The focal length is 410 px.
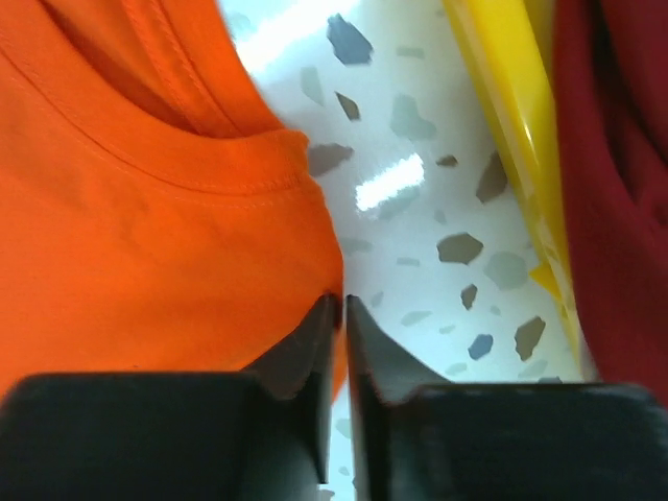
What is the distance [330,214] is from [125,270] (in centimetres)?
9.2

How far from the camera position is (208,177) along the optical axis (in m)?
0.162

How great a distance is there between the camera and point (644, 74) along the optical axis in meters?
0.126

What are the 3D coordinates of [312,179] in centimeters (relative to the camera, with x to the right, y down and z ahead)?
(-1.2, -3.2, 16.9)

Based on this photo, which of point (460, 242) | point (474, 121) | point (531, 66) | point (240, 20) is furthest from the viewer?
point (460, 242)

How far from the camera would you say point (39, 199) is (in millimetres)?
158

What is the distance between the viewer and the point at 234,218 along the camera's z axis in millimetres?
169

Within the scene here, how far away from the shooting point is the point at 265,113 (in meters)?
0.156

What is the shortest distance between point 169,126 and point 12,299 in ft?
0.346

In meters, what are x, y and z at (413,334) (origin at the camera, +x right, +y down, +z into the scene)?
(0.035, 0.038, 0.204)

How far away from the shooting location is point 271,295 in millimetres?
187

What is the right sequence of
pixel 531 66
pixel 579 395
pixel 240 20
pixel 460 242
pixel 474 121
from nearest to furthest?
pixel 579 395, pixel 531 66, pixel 240 20, pixel 474 121, pixel 460 242

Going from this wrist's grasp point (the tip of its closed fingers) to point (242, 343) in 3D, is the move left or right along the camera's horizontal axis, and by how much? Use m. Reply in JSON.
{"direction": "left", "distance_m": 0.047}

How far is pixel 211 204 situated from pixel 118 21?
6.9 centimetres

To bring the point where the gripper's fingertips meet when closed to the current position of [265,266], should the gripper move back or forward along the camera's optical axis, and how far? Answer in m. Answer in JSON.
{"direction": "forward", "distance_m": 0.031}

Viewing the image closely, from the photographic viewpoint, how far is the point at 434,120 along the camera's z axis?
16.4cm

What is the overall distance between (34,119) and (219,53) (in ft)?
0.232

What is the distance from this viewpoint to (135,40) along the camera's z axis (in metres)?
0.140

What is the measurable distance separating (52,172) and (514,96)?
0.541ft

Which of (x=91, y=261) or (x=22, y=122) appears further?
(x=91, y=261)

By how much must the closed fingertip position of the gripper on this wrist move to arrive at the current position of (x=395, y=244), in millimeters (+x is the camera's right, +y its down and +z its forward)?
(25, -23, 35)

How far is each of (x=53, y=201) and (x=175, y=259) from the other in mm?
50

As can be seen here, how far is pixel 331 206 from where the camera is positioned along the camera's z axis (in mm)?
175

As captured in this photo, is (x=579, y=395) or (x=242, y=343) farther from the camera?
(x=242, y=343)

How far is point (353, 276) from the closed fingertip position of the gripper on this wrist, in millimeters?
40

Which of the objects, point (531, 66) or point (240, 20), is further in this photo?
point (240, 20)

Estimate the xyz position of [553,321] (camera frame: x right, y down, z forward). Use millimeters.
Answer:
(108, 33, 208)
